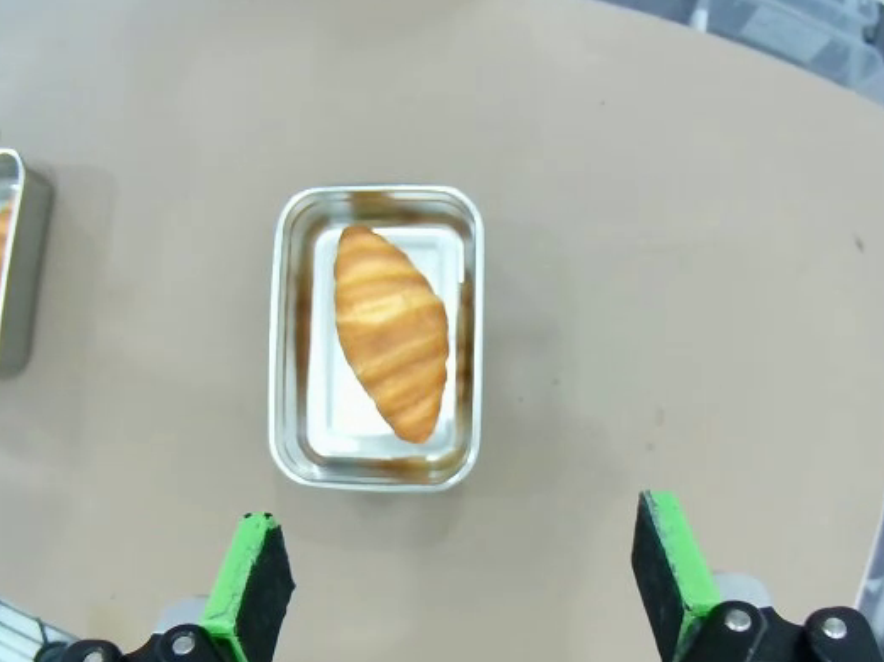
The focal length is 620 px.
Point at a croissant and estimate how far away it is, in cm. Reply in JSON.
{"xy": [390, 315], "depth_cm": 36.8}
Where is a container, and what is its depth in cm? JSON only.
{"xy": [331, 439], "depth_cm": 41.6}
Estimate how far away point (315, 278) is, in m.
0.400
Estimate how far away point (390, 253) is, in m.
0.388
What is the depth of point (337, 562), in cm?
41.6
